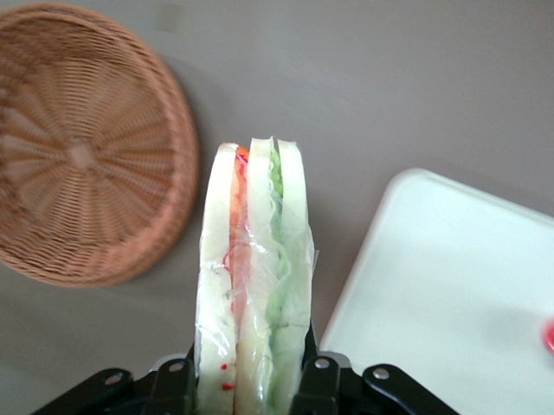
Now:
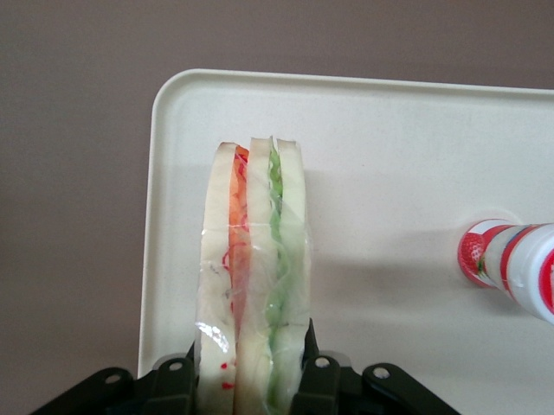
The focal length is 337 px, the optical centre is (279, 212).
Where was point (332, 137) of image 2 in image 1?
[493, 236]
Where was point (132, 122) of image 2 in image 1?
[365, 185]
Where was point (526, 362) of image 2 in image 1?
out of view
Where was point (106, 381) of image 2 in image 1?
on the gripper
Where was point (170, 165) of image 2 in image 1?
[383, 222]
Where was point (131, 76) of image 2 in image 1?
[375, 155]
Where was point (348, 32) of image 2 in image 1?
[530, 172]
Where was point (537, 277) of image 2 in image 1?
out of view
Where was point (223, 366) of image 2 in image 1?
moved
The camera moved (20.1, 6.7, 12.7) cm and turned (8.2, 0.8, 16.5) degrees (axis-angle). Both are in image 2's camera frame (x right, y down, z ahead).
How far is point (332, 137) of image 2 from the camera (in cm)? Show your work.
Same point in image 1: (493, 236)
Lens distortion: small
Without the rotation = (493, 236) rotated by (-8.2, -0.8, -16.5) degrees = (493, 222)
Disparity in x = 493 - 332 = 161 px
Pixels from centre = 493 - 279 = 214 px
Depth = (focal length * move right - pixels from centre * move ahead) / disparity = (337 * 20.1 - 214 * 12.7) / 161 = (6773.7 - 2717.8) / 161 = 4055.9 / 161 = 25.2 cm
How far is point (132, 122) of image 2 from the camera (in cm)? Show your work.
Same point in image 1: (365, 185)
Lens distortion: small
Without the rotation = (365, 185) rotated by (-8.2, -0.8, -16.5) degrees = (355, 210)
Disparity in x = 355 - 132 = 223 px
Pixels from centre = 355 - 279 = 76 px
Depth = (focal length * move right - pixels from centre * move ahead) / disparity = (337 * 20.1 - 76 * 12.7) / 223 = (6773.7 - 965.2) / 223 = 5808.5 / 223 = 26.0 cm
